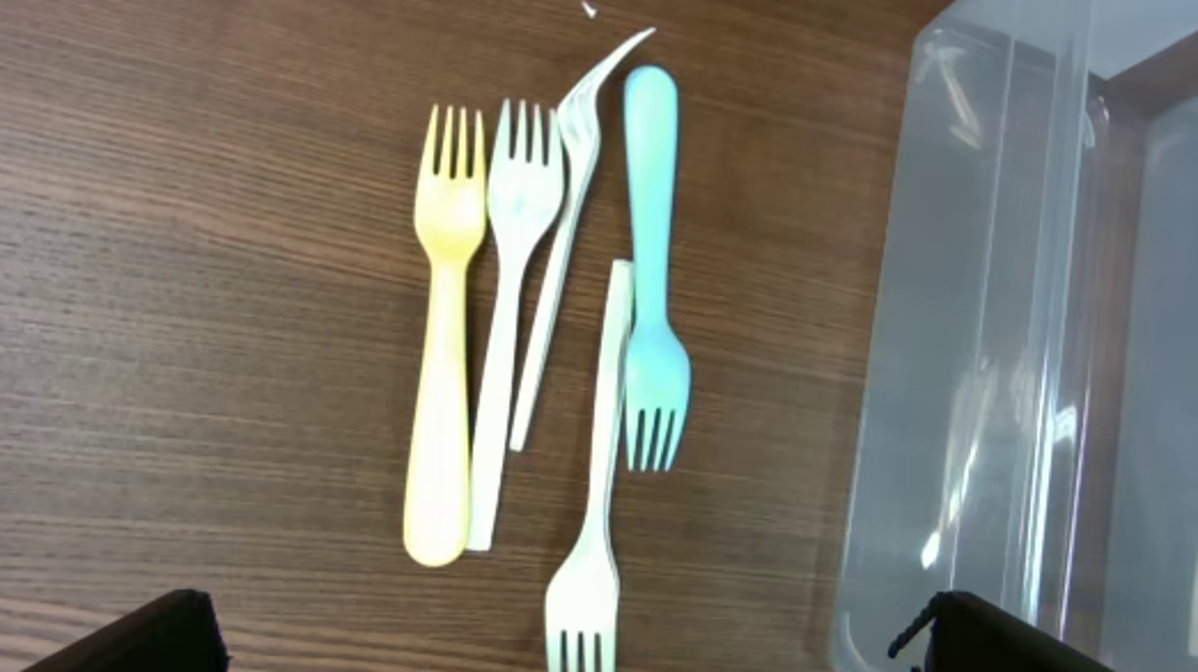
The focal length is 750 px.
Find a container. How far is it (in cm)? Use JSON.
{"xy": [1098, 225], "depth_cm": 35.1}
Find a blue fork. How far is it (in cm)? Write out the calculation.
Location: (659, 372)
Endpoints: (657, 69), (657, 469)
Span in pixels = 469 - 69 = 400 px
Actual span ≈ 15.6 cm
Distance from the camera = focal length · actual span / span in pixels = 750 · 15.6 / 400 = 29.2 cm
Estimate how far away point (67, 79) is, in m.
0.245
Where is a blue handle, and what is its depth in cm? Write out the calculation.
Location: (650, 108)
Endpoints: (650, 67), (650, 317)
Span in pixels = 317 - 67 = 250 px
Actual span ≈ 10.0 cm
Distance from the camera = focal length · actual span / span in pixels = 750 · 10.0 / 250 = 30.0 cm
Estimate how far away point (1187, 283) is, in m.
0.362
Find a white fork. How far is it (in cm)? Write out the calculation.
Location: (526, 170)
Endpoints: (489, 546), (533, 108)
Span in pixels = √((533 - 489)² + (546 - 108)²) = 440 px
Actual span ≈ 16.4 cm
Distance from the camera = focal length · actual span / span in pixels = 750 · 16.4 / 440 = 28.0 cm
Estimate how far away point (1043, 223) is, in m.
0.231
